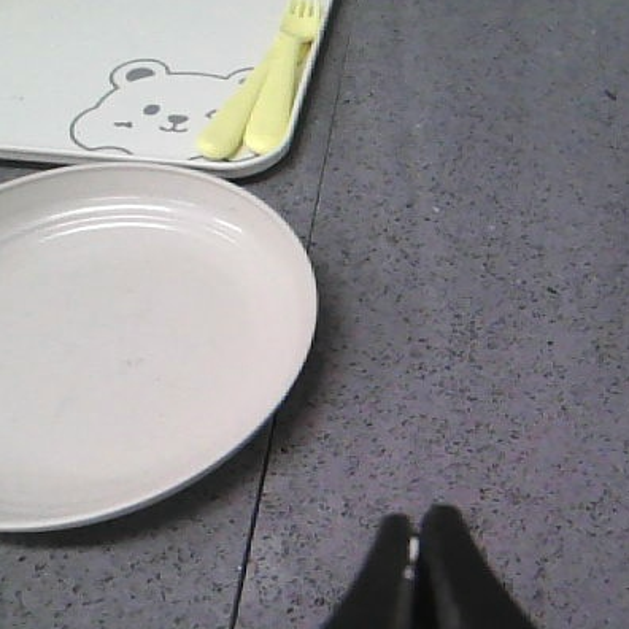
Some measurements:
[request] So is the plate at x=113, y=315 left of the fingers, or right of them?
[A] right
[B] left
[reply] [B]
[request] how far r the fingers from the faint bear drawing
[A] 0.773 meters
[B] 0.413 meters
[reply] [B]
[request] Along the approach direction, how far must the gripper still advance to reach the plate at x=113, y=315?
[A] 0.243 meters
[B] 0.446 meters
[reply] [A]
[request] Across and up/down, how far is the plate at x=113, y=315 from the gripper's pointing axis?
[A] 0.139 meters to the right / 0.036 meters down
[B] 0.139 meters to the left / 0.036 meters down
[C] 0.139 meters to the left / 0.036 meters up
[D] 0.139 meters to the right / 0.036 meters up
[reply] [B]
